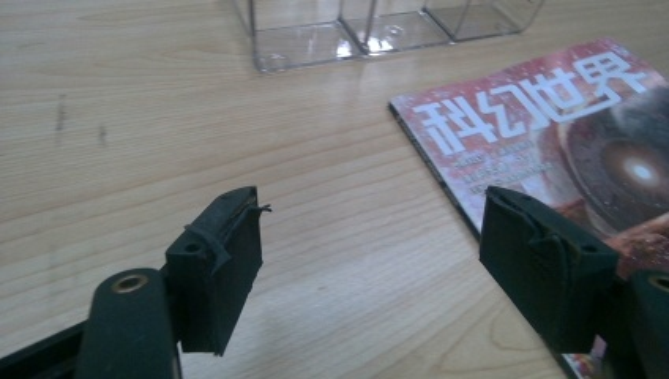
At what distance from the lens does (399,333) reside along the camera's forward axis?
0.15 metres

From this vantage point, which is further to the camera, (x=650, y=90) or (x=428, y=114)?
(x=650, y=90)

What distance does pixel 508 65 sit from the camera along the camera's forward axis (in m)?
0.27

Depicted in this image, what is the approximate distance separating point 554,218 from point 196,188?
158 mm

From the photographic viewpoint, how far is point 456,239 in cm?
17.9

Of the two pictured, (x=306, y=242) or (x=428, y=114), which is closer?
(x=306, y=242)

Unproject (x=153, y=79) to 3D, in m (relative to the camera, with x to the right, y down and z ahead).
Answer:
(-0.116, -0.070, 0.218)

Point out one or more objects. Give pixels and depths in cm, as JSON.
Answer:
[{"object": "organizer", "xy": [379, 32], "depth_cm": 27.6}, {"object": "magazine", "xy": [570, 128], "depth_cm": 22.1}]

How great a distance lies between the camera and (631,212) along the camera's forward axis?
0.19 meters

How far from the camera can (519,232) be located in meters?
0.08

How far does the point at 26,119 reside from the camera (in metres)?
0.19

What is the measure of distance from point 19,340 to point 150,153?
3.82 inches

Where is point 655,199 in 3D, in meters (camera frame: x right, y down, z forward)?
(0.185, 0.006, 0.196)

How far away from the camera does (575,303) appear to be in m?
0.07

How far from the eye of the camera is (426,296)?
6.35 inches

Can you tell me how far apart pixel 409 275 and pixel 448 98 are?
12.5 cm

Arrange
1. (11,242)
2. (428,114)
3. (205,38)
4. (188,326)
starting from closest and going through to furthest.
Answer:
1. (188,326)
2. (11,242)
3. (428,114)
4. (205,38)

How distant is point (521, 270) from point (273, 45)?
23.0cm
